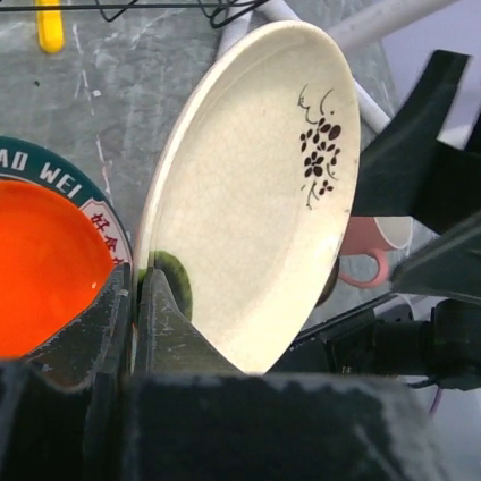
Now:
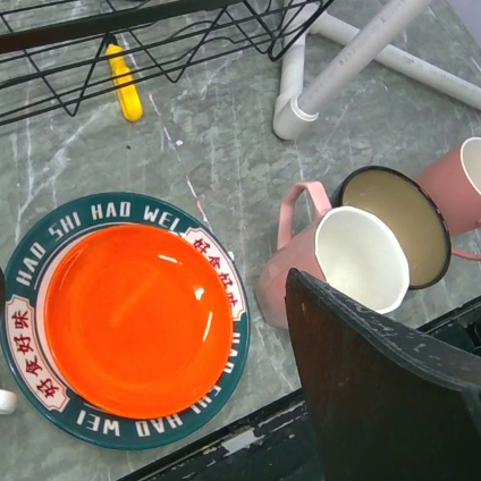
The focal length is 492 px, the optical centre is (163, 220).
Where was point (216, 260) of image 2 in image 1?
[112, 241]
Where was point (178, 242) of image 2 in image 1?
[75, 213]
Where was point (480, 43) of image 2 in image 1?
[391, 70]
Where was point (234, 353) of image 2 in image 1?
hidden
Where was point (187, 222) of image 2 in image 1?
[90, 192]
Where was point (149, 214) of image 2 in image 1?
[47, 174]
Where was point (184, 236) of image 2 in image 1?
[82, 207]
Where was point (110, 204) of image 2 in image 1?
[2, 151]
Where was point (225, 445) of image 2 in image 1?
hidden
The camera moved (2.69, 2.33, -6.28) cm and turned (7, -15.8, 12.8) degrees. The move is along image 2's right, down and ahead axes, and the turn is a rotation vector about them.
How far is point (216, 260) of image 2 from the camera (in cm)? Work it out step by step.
Same point in image 1: (112, 241)
Lens distortion: small
Corrected for the turn = (112, 241) rotated by (-7, 15.8, -12.8) degrees = (261, 298)
Shift in x = 261 - 216 = 45 px
Pixels from centre = 261 - 163 = 98 px
Depth = (focal length * move right - pixels from centre * move ahead) / shift = (492 * 2.69 - 98 * (-6.28)) / 45 = (1323.48 - (-615.44)) / 45 = 1938.92 / 45 = 43.1 cm
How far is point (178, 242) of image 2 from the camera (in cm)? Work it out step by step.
Same point in image 1: (75, 213)
Lens distortion: small
Corrected for the turn = (75, 213) rotated by (-7, 15.8, -12.8) degrees = (218, 277)
Shift in x = 218 - 178 = 40 px
Pixels from centre = 218 - 163 = 55 px
Depth = (focal length * move right - pixels from centre * move ahead) / shift = (492 * 2.69 - 55 * (-6.28)) / 40 = (1323.48 - (-345.4)) / 40 = 1668.88 / 40 = 41.7 cm
